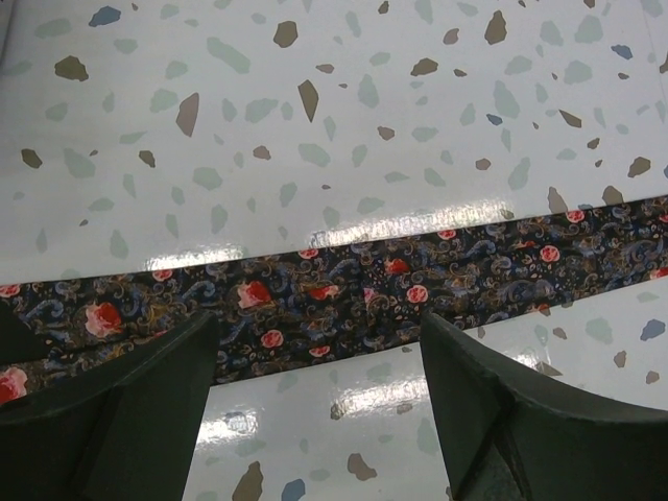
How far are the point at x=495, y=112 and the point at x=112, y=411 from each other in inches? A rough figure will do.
11

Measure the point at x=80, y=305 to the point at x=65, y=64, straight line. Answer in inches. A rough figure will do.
6

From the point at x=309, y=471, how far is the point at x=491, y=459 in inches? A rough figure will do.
7

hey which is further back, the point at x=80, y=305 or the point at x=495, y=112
point at x=495, y=112

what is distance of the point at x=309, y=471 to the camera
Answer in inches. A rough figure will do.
9

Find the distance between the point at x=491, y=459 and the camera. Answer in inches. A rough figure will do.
3

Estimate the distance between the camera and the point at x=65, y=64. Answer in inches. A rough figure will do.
9

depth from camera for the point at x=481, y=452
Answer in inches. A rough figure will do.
3

